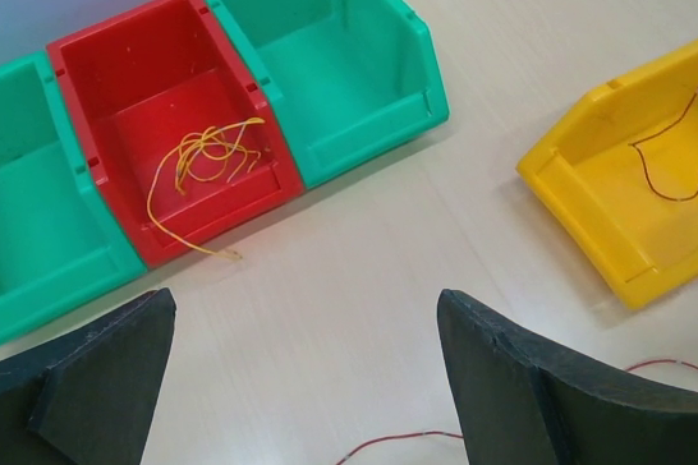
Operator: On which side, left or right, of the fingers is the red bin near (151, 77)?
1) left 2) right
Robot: 1) left
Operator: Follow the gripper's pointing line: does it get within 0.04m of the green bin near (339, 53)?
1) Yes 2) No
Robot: 2) No
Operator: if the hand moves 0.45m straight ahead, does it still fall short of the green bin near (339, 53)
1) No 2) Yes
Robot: 1) No
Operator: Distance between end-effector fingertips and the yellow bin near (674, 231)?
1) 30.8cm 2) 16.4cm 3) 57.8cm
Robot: 1) 30.8cm
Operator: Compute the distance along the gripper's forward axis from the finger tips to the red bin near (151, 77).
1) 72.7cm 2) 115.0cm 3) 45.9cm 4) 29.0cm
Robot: 4) 29.0cm
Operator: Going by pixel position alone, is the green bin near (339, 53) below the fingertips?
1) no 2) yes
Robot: 1) no
